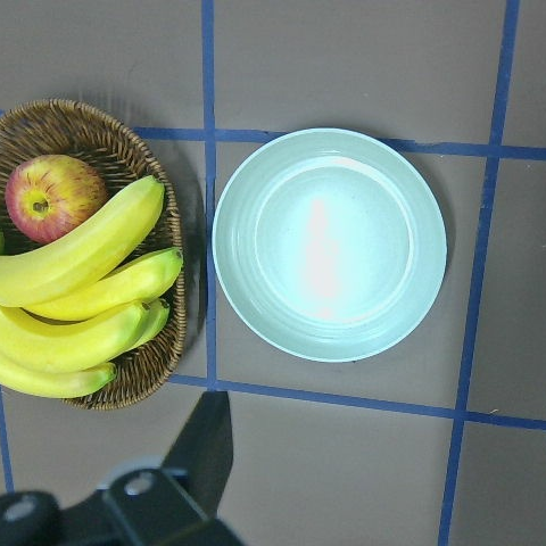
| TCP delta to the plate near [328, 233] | Left: 1 in, up: 0 in and forward: 12 in. |
